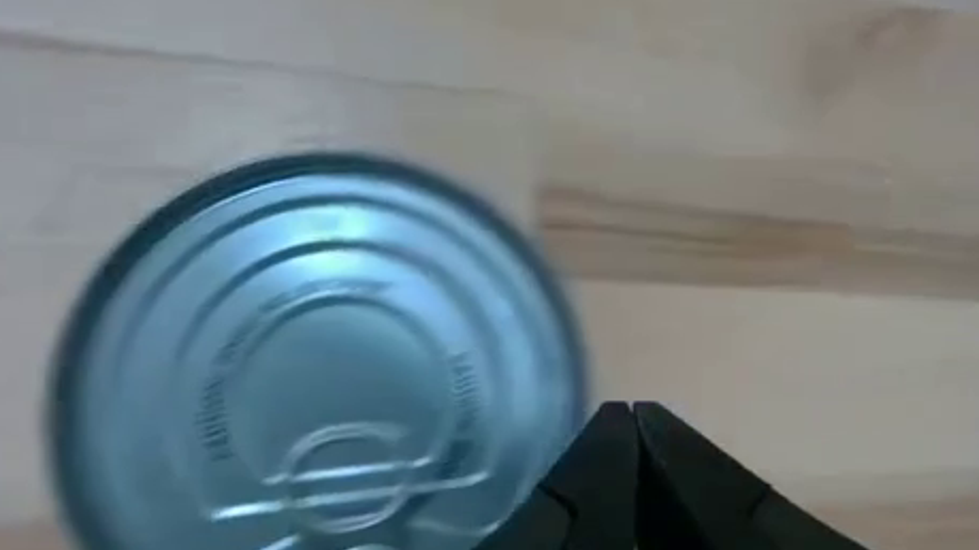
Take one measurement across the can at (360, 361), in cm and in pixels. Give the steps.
Physical size ≈ 10.6 cm
Edge pixels: (53, 364), (582, 359)
Size in pixels = √((582 - 53)² + (364 - 359)²) = 529 px
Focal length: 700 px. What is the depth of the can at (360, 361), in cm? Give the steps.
Distance from the camera = focal length × physical size / size in pixels = 700 × 10.6 / 529 = 14.0 cm
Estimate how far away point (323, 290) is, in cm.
14.2
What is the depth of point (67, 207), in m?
0.136
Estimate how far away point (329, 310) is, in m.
0.142
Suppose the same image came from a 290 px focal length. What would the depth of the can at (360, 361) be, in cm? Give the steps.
Distance from the camera = focal length × physical size / size in pixels = 290 × 10.6 / 529 = 5.8 cm
